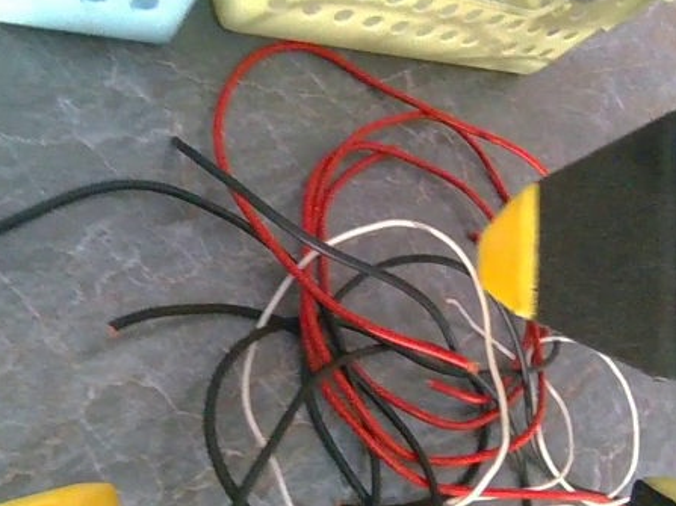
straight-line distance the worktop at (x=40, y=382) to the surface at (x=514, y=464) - 17.9 cm.
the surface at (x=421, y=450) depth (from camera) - 20.3 cm.
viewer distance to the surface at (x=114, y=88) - 20.2 cm.
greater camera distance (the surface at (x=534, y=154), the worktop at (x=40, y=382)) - The surface at (x=534, y=154).
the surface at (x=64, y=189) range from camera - 18.1 cm.
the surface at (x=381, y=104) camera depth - 26.9 cm.
